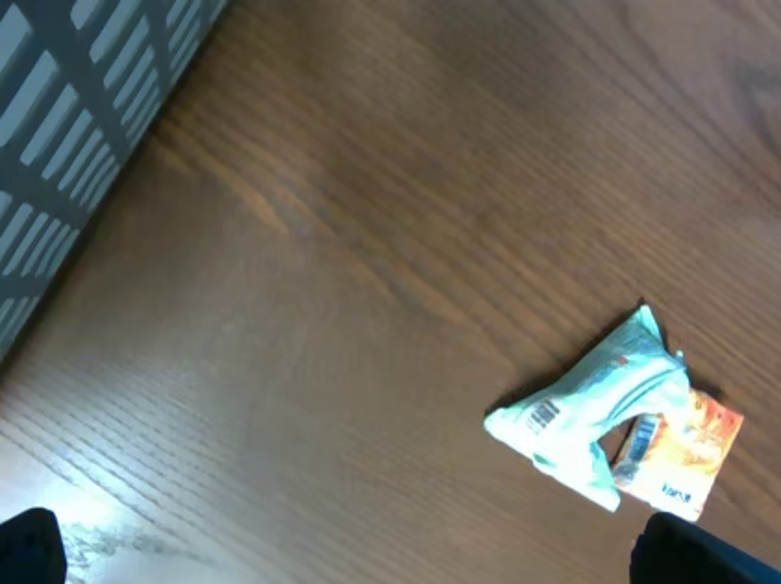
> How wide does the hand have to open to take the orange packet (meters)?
About 0.054 m.
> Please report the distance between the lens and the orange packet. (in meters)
About 0.362 m.
